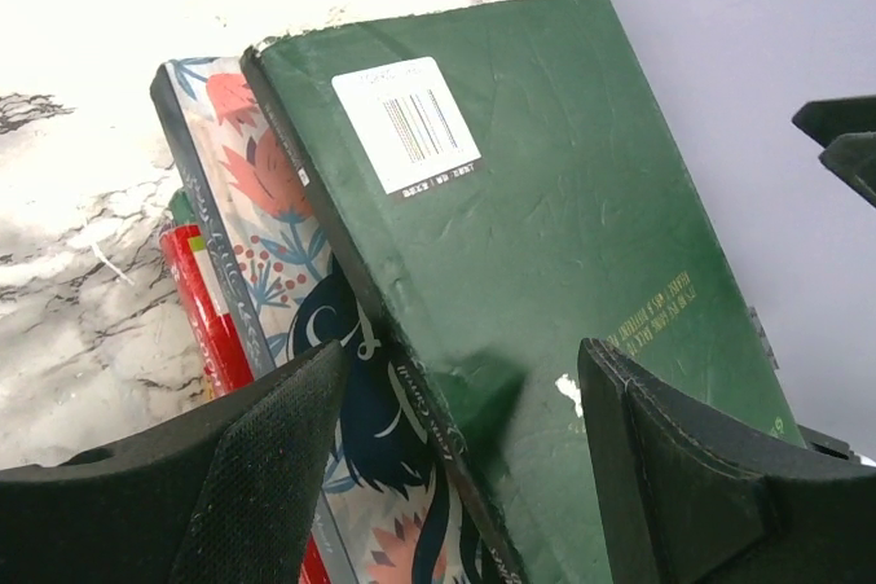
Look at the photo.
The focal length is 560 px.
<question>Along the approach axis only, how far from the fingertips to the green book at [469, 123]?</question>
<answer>Approx. 5.8 cm.</answer>
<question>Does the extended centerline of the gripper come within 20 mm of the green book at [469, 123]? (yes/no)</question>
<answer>no</answer>
